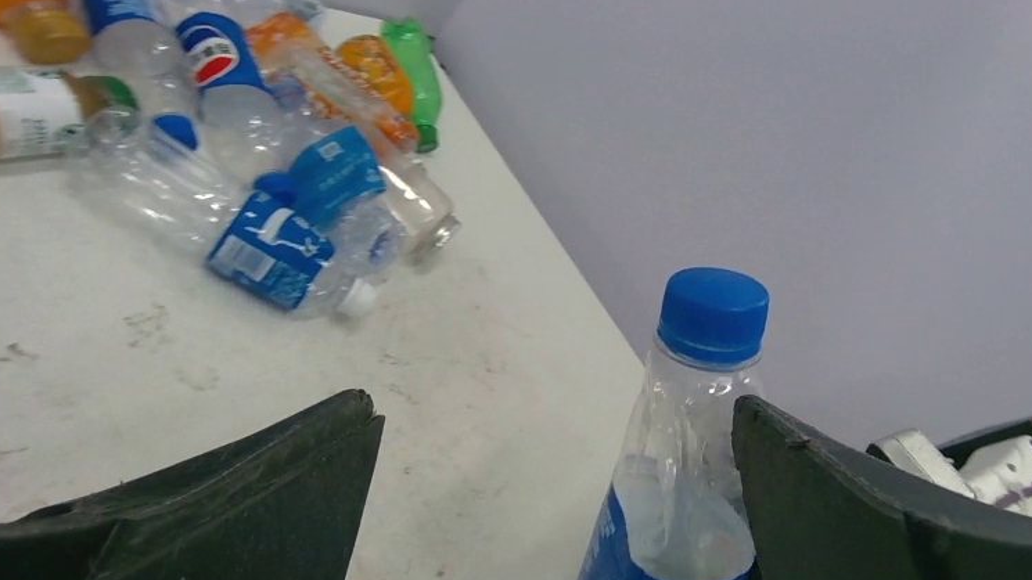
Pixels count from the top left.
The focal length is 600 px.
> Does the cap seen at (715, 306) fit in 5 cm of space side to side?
yes
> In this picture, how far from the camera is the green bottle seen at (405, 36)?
approx. 69.0 cm
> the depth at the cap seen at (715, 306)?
approx. 15.9 cm
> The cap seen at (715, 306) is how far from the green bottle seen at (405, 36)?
approx. 67.0 cm
